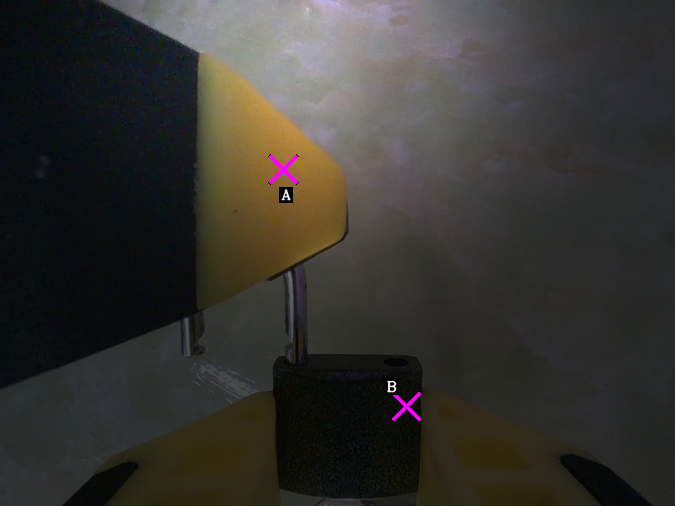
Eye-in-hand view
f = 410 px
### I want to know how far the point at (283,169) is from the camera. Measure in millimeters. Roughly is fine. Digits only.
70

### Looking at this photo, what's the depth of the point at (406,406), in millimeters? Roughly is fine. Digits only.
80

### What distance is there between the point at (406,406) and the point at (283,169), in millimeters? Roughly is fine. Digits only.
50

